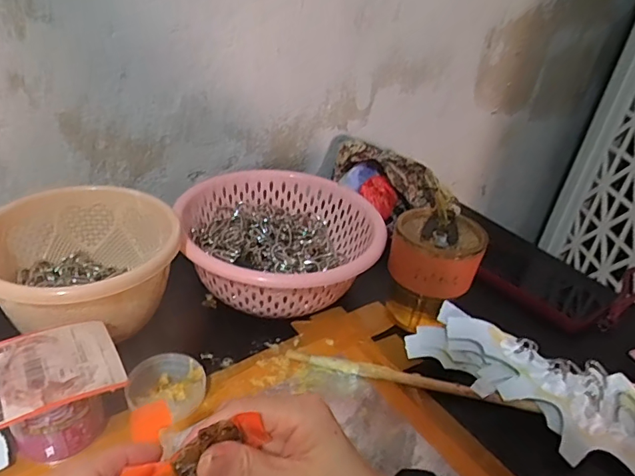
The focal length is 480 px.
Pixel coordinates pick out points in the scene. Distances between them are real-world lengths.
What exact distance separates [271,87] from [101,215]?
248mm

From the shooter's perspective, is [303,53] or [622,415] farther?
[303,53]

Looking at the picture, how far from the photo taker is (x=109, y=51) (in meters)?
0.460

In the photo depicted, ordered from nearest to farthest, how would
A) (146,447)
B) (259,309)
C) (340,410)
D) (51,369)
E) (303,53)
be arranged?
(146,447), (51,369), (340,410), (259,309), (303,53)

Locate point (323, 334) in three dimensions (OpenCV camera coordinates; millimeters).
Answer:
(5, 98, 486)

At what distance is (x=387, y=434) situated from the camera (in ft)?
1.310

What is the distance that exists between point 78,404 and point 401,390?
270 mm

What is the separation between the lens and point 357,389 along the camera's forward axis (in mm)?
436

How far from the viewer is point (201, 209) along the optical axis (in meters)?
0.550

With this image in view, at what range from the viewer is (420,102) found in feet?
2.314

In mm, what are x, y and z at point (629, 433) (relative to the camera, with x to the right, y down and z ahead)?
(253, 160, 412)

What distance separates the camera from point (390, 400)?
0.430 metres

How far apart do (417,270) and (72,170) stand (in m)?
0.371

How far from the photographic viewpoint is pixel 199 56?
0.511 meters

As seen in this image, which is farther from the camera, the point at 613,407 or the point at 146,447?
the point at 613,407

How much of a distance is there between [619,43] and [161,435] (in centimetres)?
80.0

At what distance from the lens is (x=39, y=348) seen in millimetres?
334

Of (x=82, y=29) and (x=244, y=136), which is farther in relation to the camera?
(x=244, y=136)

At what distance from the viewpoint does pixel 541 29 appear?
2.356 feet

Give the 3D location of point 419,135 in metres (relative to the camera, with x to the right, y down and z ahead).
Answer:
(0.155, -0.157, 0.748)

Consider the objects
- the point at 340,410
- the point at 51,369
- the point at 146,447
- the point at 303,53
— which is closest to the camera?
the point at 146,447

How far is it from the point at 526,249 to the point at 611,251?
186 mm
